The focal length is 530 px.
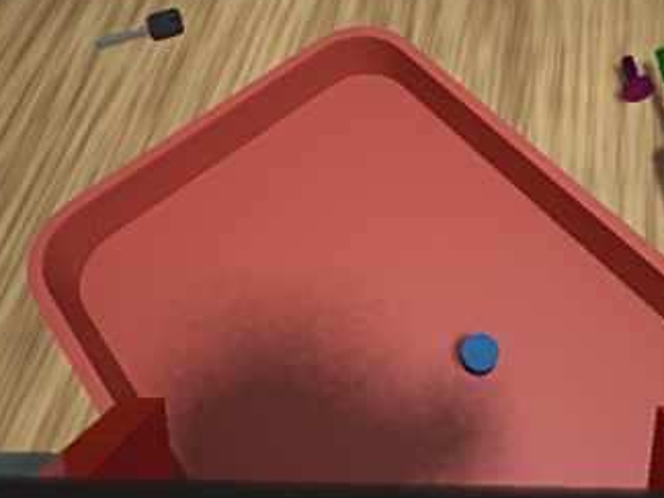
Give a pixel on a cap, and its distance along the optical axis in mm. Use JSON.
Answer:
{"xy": [480, 355], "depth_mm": 201}

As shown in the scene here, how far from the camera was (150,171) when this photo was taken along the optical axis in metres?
0.257

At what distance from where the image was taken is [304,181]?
0.871 ft

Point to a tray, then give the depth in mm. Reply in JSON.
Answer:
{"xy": [371, 285], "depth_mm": 236}

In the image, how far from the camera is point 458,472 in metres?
0.197

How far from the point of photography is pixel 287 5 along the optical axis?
324 millimetres

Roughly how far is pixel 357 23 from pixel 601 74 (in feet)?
0.453

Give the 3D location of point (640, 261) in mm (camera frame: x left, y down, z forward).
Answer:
(-122, 5, 196)

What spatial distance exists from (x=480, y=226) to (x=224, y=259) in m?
0.120

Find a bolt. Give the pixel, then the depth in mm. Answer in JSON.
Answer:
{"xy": [636, 85], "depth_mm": 244}

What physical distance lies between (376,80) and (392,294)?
121 millimetres

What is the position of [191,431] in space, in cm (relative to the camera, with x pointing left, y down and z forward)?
(5.6, 7.5, 22.3)

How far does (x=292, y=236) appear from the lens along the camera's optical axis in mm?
254

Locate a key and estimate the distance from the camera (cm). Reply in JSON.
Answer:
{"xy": [154, 27], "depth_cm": 32.8}

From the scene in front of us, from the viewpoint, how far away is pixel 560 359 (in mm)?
207

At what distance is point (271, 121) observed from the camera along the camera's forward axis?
0.281 meters

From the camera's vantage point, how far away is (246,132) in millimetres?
276
